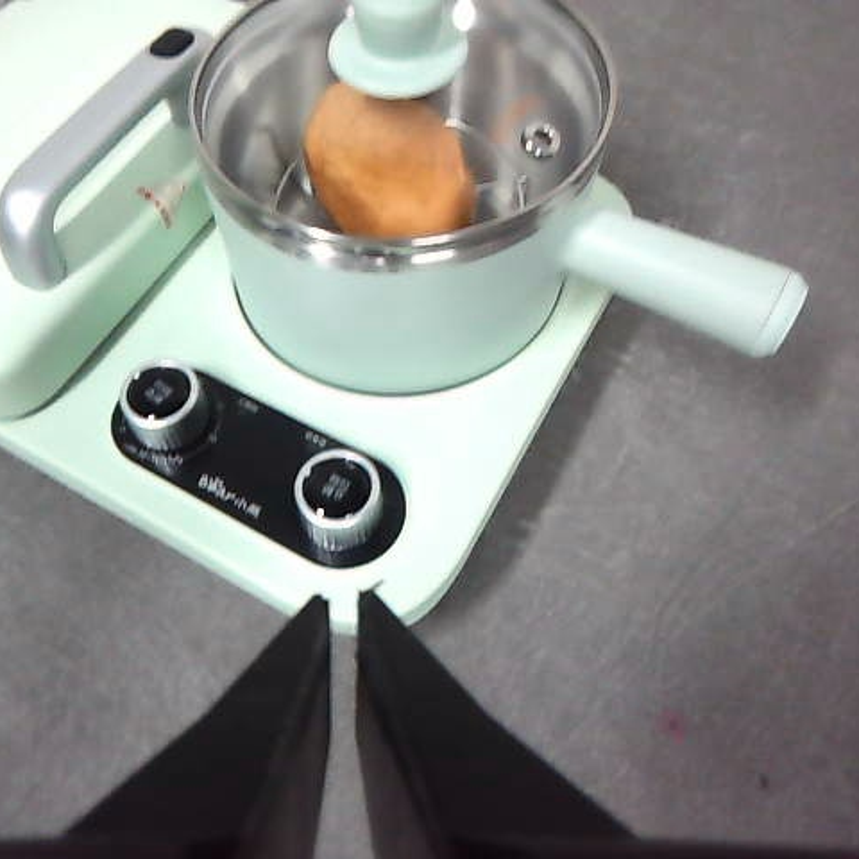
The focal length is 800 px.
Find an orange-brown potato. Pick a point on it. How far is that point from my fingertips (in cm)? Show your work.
Where the fingertips would meet: pixel (346, 620), depth: about 12.3 cm
Orange-brown potato: pixel (391, 178), depth: about 30.0 cm
Ahead = object depth - fingertip depth = 30.0 - 12.3 = 17.7 cm
Right of the fingertips: about 1.8 cm
Down from the fingertips: about -12.2 cm
Straight-line distance = sqrt(ahead^2 + right^2 + down^2) = sqrt(17.7^2 + 1.8^2 + (-12.2)^2) = 21.6 cm
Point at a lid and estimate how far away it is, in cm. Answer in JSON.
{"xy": [518, 70], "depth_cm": 33.5}
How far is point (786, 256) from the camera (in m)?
0.441
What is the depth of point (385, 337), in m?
0.307
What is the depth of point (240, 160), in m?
0.328
